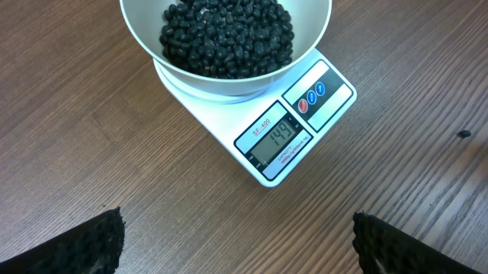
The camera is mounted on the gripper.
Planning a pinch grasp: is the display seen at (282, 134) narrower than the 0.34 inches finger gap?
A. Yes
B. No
B
